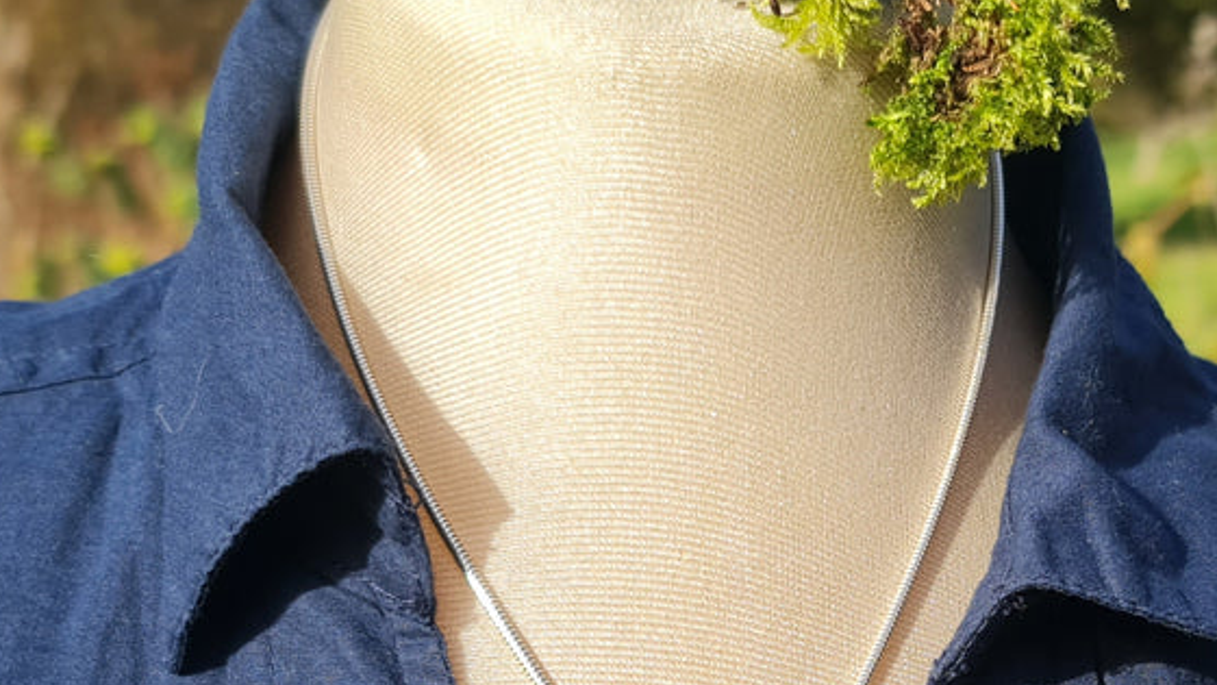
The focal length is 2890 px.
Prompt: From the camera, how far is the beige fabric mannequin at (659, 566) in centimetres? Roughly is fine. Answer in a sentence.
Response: The beige fabric mannequin at (659, 566) sits 47cm from the camera.

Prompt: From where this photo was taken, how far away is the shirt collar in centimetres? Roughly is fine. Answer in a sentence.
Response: The shirt collar has a depth from the camera of 47cm.

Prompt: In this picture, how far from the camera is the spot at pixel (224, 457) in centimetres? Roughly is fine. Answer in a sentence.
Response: From the viewpoint of this photo, the spot at pixel (224, 457) is 44cm away.

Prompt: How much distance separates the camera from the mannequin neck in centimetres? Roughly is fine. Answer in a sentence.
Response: Along the camera's viewing axis, the mannequin neck is 47cm out.

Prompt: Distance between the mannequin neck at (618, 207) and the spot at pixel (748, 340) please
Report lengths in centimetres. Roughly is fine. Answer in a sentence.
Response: Taking depth into account, the mannequin neck at (618, 207) and the spot at pixel (748, 340) are 3cm apart.

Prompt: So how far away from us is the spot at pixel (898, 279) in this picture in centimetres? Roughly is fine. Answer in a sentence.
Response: Seen from the camera, the spot at pixel (898, 279) lies at a depth of 49cm.

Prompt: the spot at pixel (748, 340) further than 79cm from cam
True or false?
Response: False

